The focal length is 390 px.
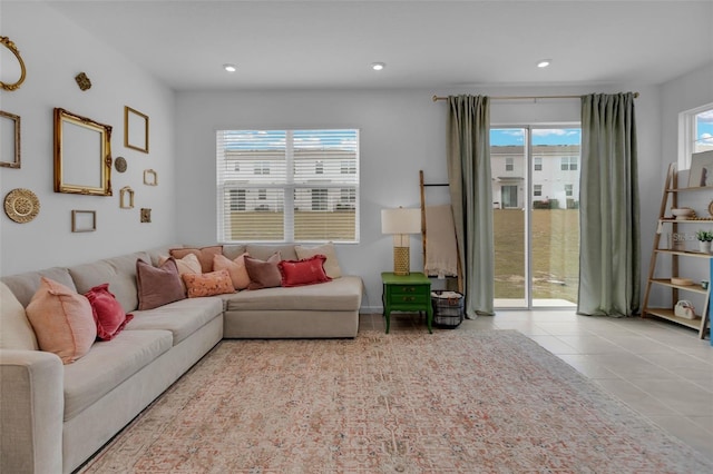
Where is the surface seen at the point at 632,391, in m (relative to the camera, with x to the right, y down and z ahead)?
(1.89, 1.05, 2.63)

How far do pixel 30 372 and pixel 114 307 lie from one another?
1.04m

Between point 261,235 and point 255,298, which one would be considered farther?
point 261,235

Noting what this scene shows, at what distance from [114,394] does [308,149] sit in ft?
11.2

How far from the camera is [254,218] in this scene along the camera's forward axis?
4.84 metres

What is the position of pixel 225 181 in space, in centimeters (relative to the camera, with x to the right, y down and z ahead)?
(-164, -69, 483)

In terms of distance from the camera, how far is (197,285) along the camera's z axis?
12.2ft

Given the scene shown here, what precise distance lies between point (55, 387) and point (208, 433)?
2.62 feet

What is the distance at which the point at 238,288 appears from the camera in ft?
13.3

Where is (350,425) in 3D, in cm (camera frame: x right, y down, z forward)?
(-4, 108, 221)

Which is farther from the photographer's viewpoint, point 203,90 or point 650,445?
point 203,90

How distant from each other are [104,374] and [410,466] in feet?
5.21

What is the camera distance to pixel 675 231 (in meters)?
4.44

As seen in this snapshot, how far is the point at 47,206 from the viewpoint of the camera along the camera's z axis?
9.27ft

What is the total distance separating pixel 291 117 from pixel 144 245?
222 cm

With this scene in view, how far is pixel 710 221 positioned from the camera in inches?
154

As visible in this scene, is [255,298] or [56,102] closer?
[56,102]

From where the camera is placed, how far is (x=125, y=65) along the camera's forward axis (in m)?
3.71

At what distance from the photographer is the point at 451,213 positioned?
4605 mm

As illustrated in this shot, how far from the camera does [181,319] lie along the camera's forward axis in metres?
2.89

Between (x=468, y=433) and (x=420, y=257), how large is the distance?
2.73 m

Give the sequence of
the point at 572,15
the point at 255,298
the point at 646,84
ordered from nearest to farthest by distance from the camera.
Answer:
the point at 572,15 → the point at 255,298 → the point at 646,84

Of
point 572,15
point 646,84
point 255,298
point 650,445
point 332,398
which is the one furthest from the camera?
point 646,84
